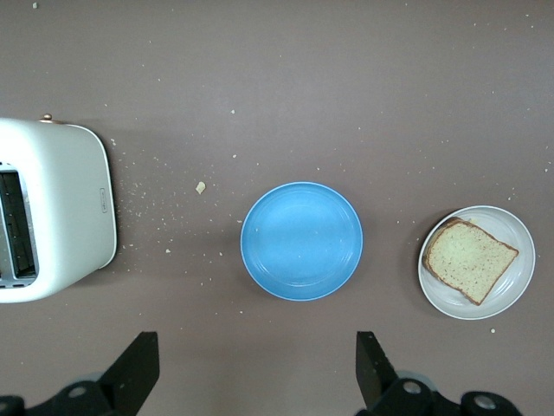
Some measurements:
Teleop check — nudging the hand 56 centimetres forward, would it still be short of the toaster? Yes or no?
No.
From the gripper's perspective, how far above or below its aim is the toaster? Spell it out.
Up by three centimetres.
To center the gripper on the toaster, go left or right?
Left.
